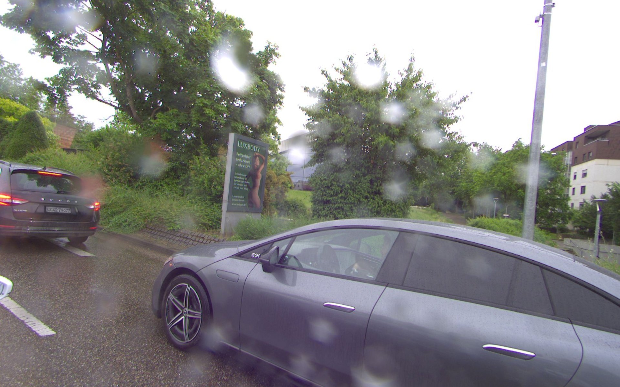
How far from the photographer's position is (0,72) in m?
38.7

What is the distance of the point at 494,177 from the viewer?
3926 centimetres

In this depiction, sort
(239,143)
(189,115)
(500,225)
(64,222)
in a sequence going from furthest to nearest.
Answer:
(500,225)
(189,115)
(239,143)
(64,222)

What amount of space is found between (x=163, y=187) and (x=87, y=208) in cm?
489

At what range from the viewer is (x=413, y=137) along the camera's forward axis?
664 centimetres

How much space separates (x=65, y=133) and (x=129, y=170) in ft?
177

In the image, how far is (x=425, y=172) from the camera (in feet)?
25.7

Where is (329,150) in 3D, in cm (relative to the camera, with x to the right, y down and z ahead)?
(45, -125, 791)

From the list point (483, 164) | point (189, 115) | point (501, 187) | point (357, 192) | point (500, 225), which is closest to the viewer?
point (357, 192)

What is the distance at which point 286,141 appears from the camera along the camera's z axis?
2394 inches

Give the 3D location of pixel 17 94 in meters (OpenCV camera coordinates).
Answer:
(-40.92, -14.42, 44.35)

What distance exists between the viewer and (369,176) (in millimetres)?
7314

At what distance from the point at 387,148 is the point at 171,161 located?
752 centimetres

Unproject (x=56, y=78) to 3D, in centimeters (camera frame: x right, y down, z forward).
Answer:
(-1070, -498, 1335)

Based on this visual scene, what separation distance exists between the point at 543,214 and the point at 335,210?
133ft

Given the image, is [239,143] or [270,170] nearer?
[239,143]

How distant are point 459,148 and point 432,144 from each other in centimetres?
75

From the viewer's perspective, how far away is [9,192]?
206 inches

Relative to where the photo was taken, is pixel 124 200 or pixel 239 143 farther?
pixel 124 200

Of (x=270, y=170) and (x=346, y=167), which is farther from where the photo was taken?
(x=270, y=170)

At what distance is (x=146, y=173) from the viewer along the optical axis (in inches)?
423

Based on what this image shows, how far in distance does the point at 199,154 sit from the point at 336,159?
5.96 m

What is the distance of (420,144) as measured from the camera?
278 inches
